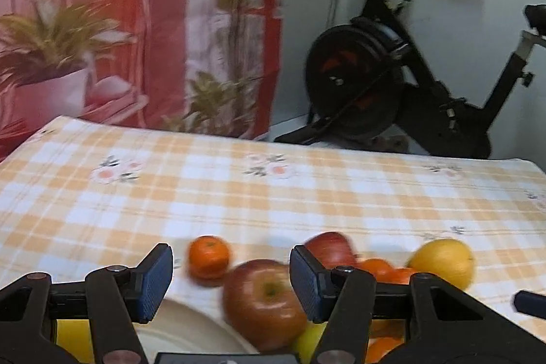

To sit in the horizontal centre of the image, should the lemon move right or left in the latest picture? left
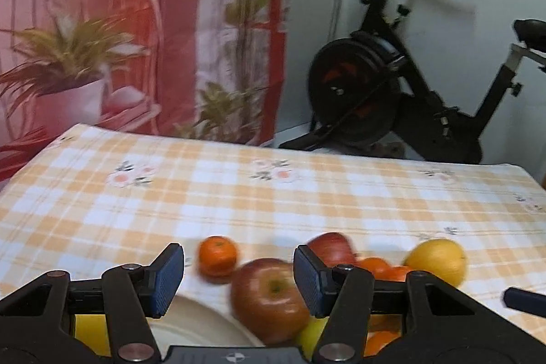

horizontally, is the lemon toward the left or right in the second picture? right
